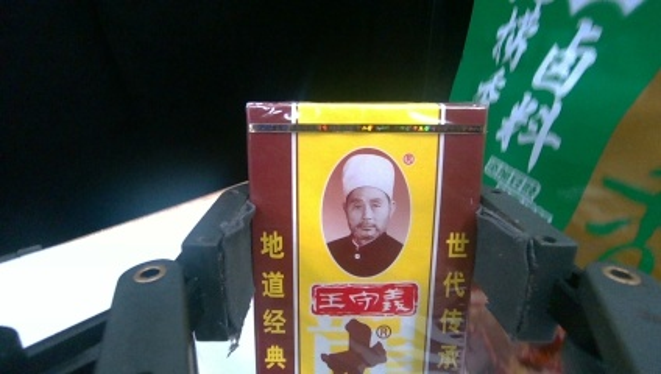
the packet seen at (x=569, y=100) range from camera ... 11.6 cm
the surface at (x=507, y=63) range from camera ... 15.1 cm
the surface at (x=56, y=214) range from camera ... 100.4 cm
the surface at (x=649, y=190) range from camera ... 9.2 cm
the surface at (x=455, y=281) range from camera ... 8.9 cm
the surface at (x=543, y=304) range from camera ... 6.8 cm
